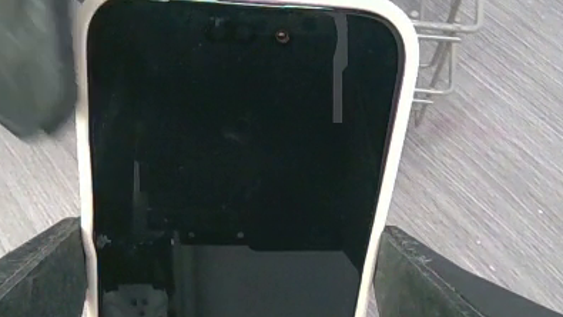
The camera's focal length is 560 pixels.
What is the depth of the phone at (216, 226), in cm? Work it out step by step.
Real size ≈ 7.3 cm
Edges: (81, 219), (379, 236)
Size in the image = √((379 − 81)² + (236 − 219)²) = 298 px
Distance = focal length × real size ÷ size in the image = 560 × 7.3 ÷ 298 = 13.7 cm
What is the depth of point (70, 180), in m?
0.481
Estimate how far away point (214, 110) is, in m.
0.126
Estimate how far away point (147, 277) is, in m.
0.143
